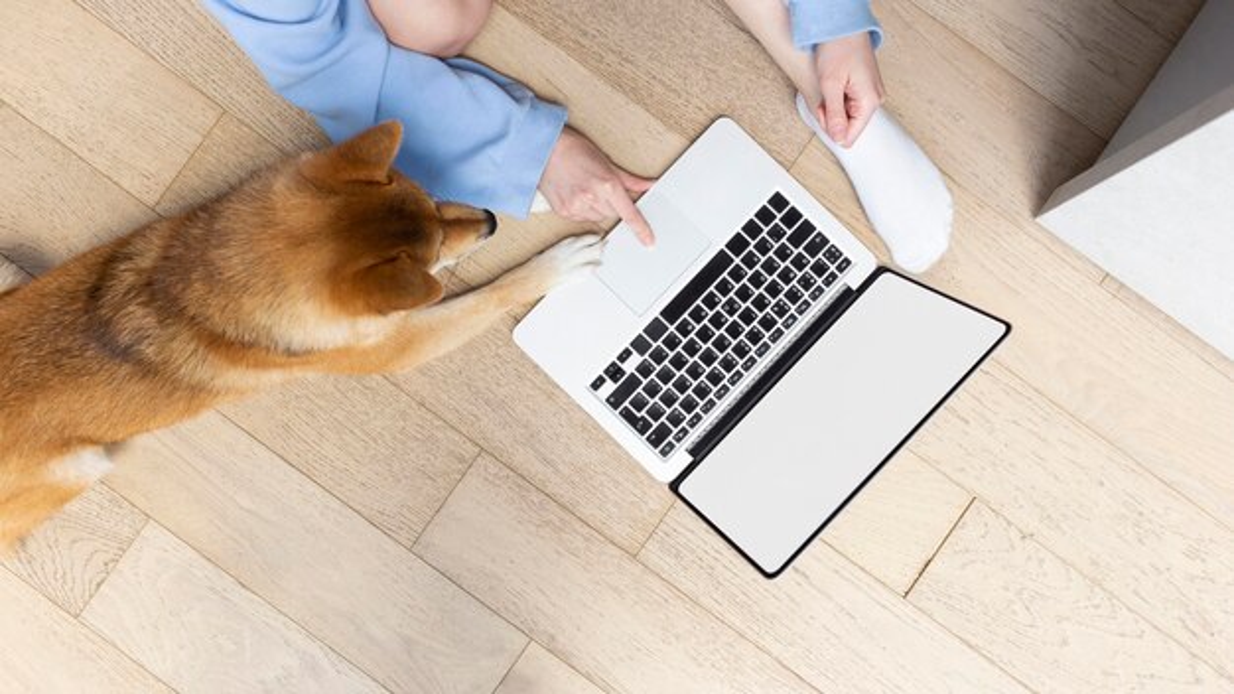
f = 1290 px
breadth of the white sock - 0.08 m.
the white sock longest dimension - 0.22 m.
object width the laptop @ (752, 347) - 0.33 m.
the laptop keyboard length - 0.28 m.
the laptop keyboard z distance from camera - 1.31 m.
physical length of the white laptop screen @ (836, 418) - 0.33 m.
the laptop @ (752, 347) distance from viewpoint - 1.31 m.
